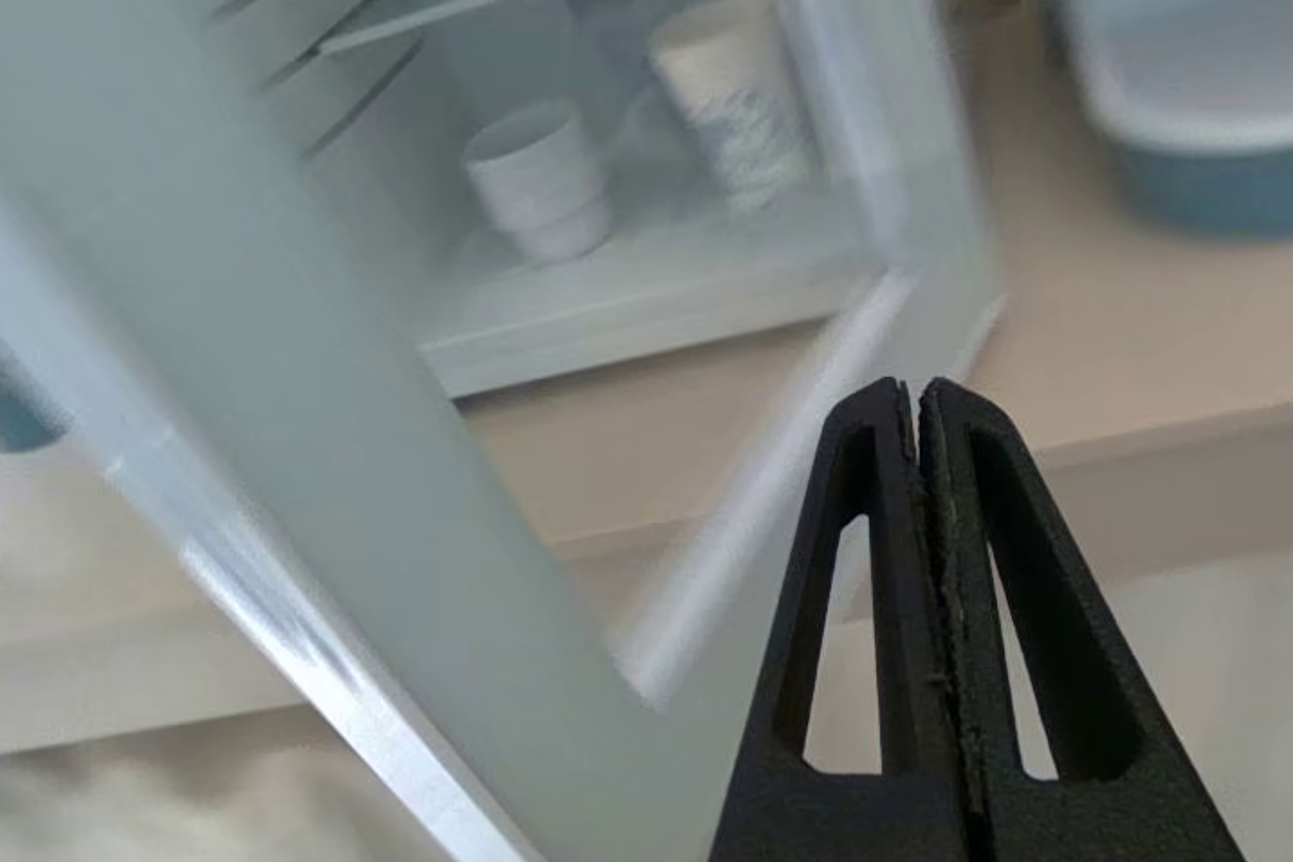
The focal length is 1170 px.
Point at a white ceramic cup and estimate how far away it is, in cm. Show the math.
Pixel: (720, 58)
Edge pixels: (702, 2), (768, 198)
Apparent span = sqrt((768 - 702)**2 + (198 - 2)**2) = 207 px
Actual span ~ 11.3 cm
Distance = focal length * actual span / apparent span = 1170 * 11.3 / 207 = 63.9 cm
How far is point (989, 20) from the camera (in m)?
0.898
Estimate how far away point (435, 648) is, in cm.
29.3
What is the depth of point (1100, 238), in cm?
64.7
